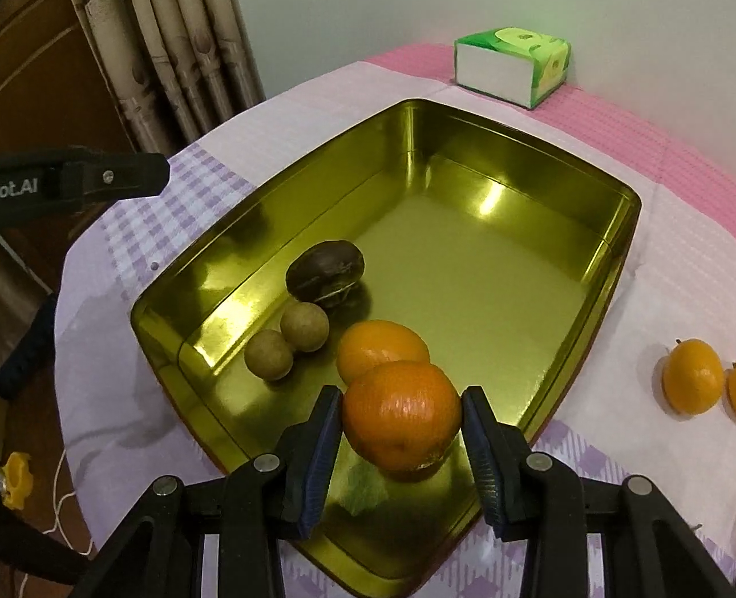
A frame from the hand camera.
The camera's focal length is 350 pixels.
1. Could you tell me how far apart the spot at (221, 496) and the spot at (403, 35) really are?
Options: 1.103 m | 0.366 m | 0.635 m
0.635 m
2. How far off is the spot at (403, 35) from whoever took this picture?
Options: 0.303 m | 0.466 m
0.466 m
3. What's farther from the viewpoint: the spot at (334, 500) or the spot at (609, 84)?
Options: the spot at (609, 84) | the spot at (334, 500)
the spot at (609, 84)
